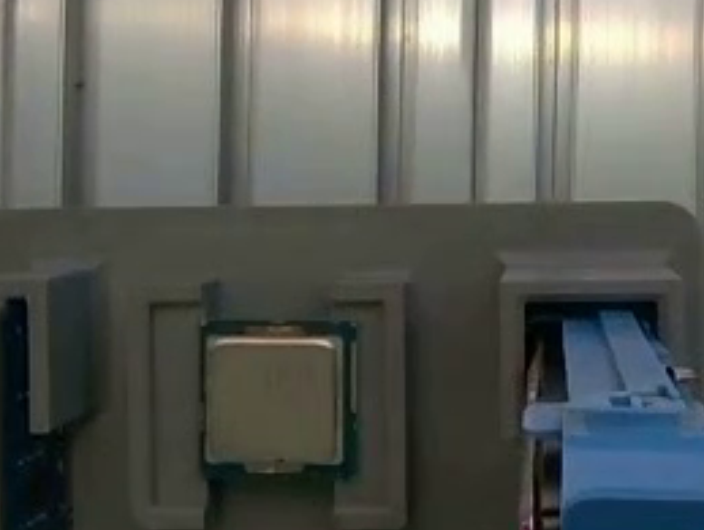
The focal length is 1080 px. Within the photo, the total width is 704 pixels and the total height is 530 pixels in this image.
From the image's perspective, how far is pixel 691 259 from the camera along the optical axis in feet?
0.83

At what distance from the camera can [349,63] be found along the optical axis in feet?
0.89

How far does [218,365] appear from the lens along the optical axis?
10.29 inches

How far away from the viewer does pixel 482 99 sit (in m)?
0.27

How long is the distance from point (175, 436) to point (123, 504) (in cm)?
2.6

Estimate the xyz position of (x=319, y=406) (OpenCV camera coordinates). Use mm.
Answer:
(-7, 32, 257)

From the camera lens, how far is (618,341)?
184 millimetres

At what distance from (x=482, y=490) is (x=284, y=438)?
4.9cm

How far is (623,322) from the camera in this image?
8.06 inches

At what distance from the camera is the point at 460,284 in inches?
10.28

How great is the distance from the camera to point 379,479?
0.26 metres

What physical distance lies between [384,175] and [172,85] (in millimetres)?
58

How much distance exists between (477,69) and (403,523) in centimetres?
11.1

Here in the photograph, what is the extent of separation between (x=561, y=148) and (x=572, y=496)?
161mm

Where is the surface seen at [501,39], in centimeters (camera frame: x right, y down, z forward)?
(3.7, -5.6, 26.3)

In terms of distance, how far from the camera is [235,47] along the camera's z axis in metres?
0.28

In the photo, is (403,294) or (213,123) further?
(213,123)

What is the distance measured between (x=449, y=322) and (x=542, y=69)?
0.07 metres

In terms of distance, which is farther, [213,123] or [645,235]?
[213,123]

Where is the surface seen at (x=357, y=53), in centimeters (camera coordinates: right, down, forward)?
(0.2, -5.3, 27.0)
